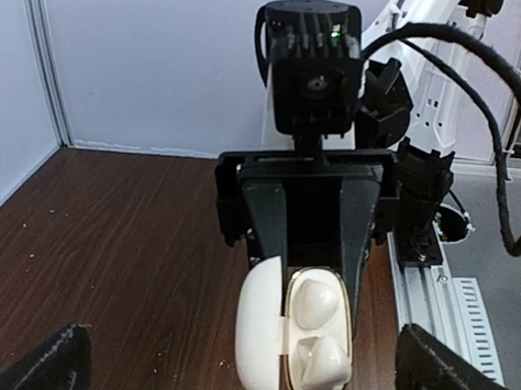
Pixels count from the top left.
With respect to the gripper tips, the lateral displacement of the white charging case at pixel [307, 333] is 2.2 cm to the right.
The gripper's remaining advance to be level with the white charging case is 2.0 cm.
